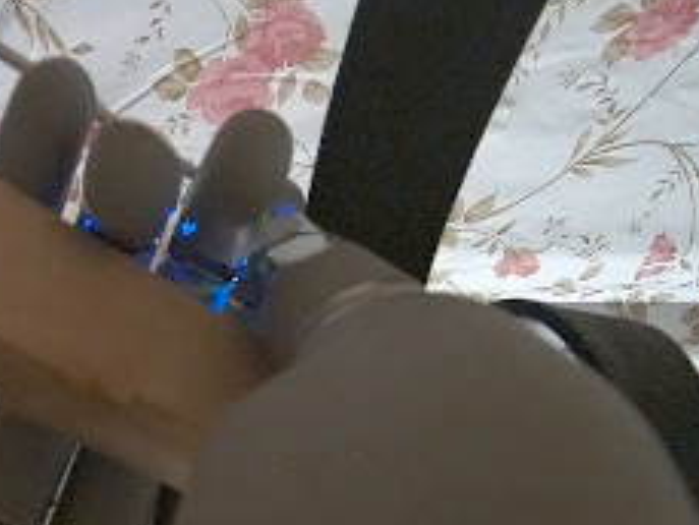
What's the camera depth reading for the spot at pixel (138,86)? roughly 19.3 inches
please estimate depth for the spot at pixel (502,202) roughly 26.0 inches
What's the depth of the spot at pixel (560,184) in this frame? roughly 26.5 inches
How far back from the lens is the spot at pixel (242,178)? roughly 4.8 inches
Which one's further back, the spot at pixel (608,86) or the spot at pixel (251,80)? the spot at pixel (608,86)
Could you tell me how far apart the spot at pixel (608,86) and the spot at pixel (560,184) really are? roughly 3.0 inches
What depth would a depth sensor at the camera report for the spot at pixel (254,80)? roughly 20.4 inches
